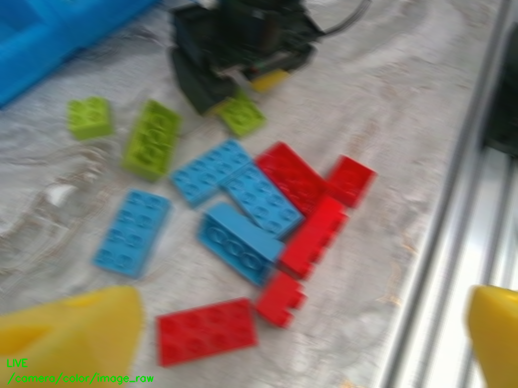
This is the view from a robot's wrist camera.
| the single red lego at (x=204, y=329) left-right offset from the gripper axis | 6.6 cm left |
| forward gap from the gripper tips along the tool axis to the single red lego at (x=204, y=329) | 10.3 cm |
